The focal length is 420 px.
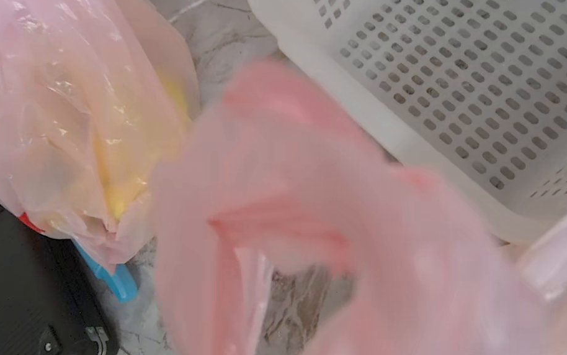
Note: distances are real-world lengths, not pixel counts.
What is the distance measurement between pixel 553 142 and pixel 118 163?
32.0 centimetres

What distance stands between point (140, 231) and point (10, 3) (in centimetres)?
17.5

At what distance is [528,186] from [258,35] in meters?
0.261

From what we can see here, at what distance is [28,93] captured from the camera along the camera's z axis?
28.5cm

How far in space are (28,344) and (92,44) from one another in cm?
24.5

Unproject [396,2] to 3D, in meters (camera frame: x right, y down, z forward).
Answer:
(0.094, -0.138, 0.384)

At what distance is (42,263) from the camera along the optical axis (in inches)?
14.12

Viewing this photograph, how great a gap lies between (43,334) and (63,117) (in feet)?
0.572

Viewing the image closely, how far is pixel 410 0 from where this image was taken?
381 millimetres

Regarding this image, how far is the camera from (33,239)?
36.8 cm

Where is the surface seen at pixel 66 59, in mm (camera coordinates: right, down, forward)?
(-149, -74, 275)

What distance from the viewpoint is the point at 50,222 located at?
0.313m

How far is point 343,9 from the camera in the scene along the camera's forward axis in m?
0.377

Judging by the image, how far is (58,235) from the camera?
1.068ft

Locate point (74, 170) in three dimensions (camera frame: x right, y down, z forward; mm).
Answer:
(-160, -4, 303)

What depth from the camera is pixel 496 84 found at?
1.143ft

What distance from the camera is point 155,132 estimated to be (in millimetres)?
317
